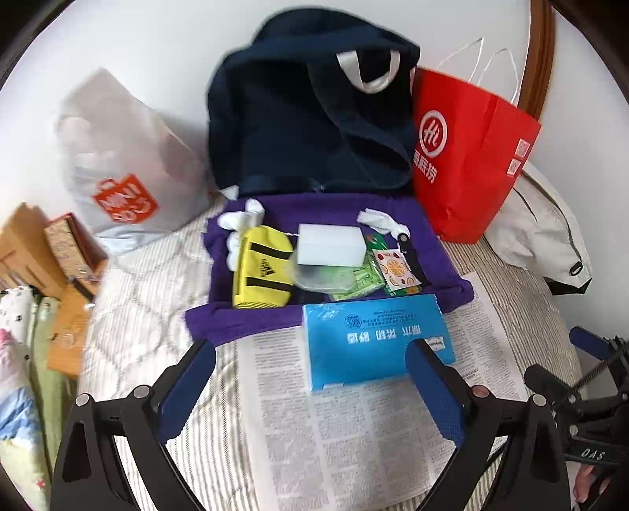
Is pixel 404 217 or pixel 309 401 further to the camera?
pixel 404 217

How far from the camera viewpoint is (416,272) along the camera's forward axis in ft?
1.103

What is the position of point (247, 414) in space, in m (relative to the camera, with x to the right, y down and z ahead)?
(-0.070, 0.154, 0.224)

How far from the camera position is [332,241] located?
287mm

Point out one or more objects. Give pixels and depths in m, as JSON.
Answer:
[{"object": "white sponge block", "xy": [330, 244], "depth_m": 0.284}, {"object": "red paper bag", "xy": [468, 157], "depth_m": 0.265}, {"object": "purple cloth", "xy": [275, 322], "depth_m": 0.278}, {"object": "white plastic bag", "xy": [118, 157], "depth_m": 0.204}, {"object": "newspaper", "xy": [354, 432], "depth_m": 0.214}, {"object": "fruit-print packet", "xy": [395, 269], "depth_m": 0.317}]

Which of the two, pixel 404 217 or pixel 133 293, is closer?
pixel 133 293

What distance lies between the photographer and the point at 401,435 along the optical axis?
0.208 m

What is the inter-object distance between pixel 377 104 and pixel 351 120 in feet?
0.256

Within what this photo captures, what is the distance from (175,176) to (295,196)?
201 mm

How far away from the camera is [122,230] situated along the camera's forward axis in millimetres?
318

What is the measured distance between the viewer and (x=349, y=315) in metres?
0.235

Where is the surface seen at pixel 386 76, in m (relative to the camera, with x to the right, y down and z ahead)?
(0.104, -0.272, 0.239)

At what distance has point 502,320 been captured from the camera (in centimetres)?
29.3

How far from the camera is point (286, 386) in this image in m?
0.246

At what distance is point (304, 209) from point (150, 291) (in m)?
0.283

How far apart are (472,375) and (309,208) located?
0.357 m

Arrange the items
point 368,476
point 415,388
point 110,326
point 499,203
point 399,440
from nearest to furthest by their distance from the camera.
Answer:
point 368,476 → point 399,440 → point 415,388 → point 110,326 → point 499,203

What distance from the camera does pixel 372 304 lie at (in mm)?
244
